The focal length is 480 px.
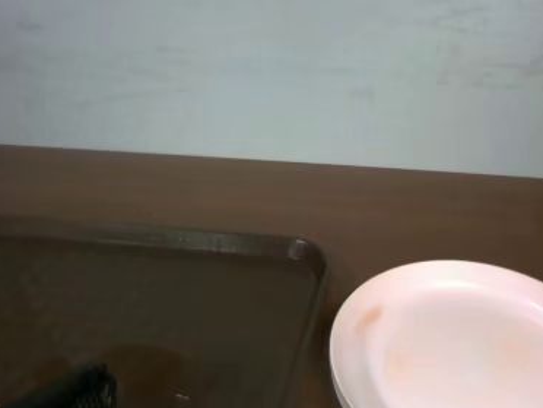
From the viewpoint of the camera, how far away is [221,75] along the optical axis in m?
0.632

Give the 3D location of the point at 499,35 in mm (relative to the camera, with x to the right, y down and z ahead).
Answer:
(257, -190, 504)

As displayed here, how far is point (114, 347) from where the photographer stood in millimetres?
360

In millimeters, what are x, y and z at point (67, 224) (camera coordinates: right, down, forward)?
(-202, 21, 508)

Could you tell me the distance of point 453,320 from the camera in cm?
33.0

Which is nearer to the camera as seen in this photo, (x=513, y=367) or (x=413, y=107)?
(x=513, y=367)

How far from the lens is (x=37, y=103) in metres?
0.739

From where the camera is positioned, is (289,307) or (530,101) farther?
(530,101)

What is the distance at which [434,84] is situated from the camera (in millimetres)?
551

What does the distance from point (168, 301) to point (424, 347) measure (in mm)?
208

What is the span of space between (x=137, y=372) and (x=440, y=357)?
0.676 feet

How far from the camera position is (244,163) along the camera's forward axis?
0.661 metres

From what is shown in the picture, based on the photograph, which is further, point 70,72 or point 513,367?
point 70,72

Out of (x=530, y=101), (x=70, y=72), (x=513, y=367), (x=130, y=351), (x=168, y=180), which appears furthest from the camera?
(x=70, y=72)

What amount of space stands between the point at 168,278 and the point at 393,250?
0.677ft

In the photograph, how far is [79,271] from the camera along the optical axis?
45.2 centimetres

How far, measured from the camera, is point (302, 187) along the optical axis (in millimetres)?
577

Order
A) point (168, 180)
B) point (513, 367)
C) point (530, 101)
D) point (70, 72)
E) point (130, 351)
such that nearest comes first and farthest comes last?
point (513, 367) → point (130, 351) → point (530, 101) → point (168, 180) → point (70, 72)

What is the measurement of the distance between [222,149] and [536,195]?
415mm

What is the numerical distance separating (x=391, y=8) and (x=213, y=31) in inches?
8.74

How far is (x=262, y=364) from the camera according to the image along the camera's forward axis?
0.330 metres

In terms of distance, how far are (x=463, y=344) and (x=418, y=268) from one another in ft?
0.222

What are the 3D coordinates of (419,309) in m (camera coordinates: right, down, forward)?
(0.111, 0.079, 0.341)
